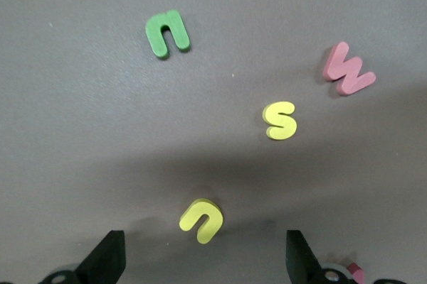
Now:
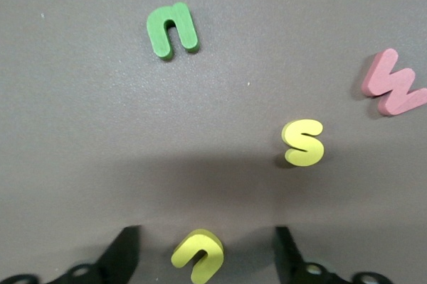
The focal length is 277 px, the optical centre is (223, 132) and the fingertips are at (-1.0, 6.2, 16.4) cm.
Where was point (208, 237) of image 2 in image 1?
[209, 203]
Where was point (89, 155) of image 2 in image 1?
[101, 144]
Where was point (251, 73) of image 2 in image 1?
[234, 66]
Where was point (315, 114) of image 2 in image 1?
[288, 97]
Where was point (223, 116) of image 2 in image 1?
[213, 103]
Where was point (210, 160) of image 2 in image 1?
[205, 140]
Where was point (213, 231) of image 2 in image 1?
[212, 198]
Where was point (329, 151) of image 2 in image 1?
[300, 126]
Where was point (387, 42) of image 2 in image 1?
[340, 37]
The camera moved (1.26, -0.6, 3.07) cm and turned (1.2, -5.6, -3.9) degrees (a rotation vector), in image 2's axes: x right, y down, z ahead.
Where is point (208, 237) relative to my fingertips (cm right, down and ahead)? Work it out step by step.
In image 1: (209, 203)
Lens distortion: small
With the camera's turn undone = (209, 203) rotated by (-1.2, 5.6, 3.9) degrees = (231, 209)
Parallax in y = 209 - 237 = -28 px
Pixels from centre = 209 - 132 = 77 px
Depth = (focal length · move down - pixels from centre · move ahead) / parallax = (277 · (-0.6) - 77 · 3.07) / (-28) = (-166.2 - 236.39) / (-28) = -402.59 / (-28) = 14.4 cm
Right of the camera = (x - centre x) · depth / focal length = (208 - 223) · 14.4 / 277 = -0.8 cm
Down from the camera = (y - centre y) · depth / focal length = (237 - 132) · 14.4 / 277 = 5.5 cm
From the fingertips = (right, down, depth) - fingertips = (-0.8, 5.5, 14.4) - (-1.0, 6.2, 16.4) = (0.2, -0.7, -2.0) cm
Is that point where the fingertips would close? yes
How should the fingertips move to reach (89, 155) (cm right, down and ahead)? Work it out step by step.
In image 1: (101, 144)
Lens distortion: small
With the camera's turn undone = (101, 144) rotated by (-1.2, 5.6, 3.9) degrees = (131, 142)
Parallax in x = 131 - 89 = 42 px
Pixels from centre = 131 - 223 = -92 px
Depth = (focal length · move right - pixels from centre · move ahead) / parallax = (277 · 1.26 - (-92) · 3.07) / 42 = (349.02 - (-282.44)) / 42 = 631.46 / 42 = 15.0 cm
Right of the camera = (x - centre x) · depth / focal length = (89 - 223) · 15.0 / 277 = -7.3 cm
Down from the camera = (y - centre y) · depth / focal length = (155 - 132) · 15.0 / 277 = 1.2 cm
From the fingertips = (right, down, depth) - fingertips = (-7.3, 1.2, 15.0) - (-1.0, 6.2, 16.4) = (-6.3, -5.0, -1.4) cm
Is that point where the fingertips would close? no
